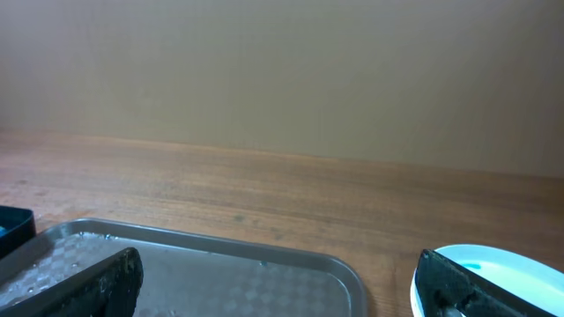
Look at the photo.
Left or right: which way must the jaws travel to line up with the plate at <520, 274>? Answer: Right, judging by the image.
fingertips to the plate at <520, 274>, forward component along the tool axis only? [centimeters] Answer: Roughly 16.0 cm.
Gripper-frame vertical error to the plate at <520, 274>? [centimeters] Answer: Shift 17.5 cm down.
